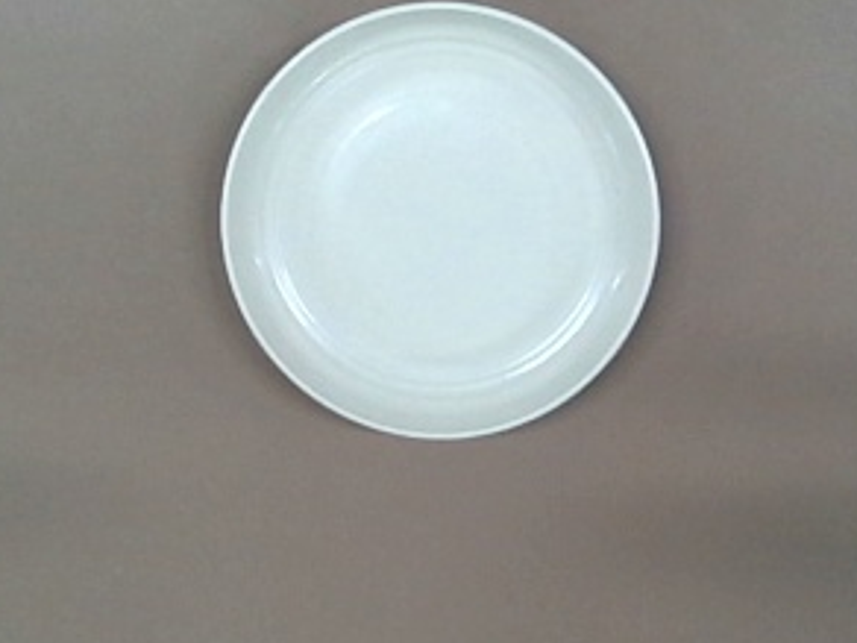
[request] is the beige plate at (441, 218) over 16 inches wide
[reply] no
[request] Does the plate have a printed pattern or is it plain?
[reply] Plain, no printed pattern
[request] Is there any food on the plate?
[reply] No, the plate is empty.
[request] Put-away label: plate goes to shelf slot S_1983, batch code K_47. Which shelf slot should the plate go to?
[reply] The plate should go to shelf slot S_1983.
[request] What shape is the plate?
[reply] The plate is round.
